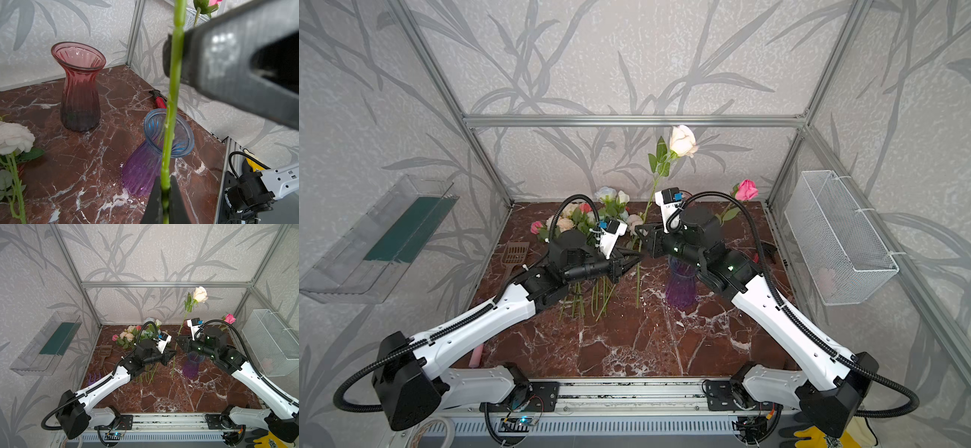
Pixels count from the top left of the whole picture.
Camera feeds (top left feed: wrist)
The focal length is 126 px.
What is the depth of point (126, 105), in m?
0.53
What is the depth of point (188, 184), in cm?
41.9
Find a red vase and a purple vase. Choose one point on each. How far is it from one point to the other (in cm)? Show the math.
Red vase: pixel (80, 92), depth ≈ 30.5 cm
Purple vase: pixel (141, 170), depth ≈ 27.6 cm
Offset across the image ≈ 22.6 cm
Depth offset = 30.5 - 27.6 = 2.9 cm
Total distance = √(offset across the image² + depth offset²) = √(22.6² + 2.9²) = 22.8 cm
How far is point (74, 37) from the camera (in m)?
0.48
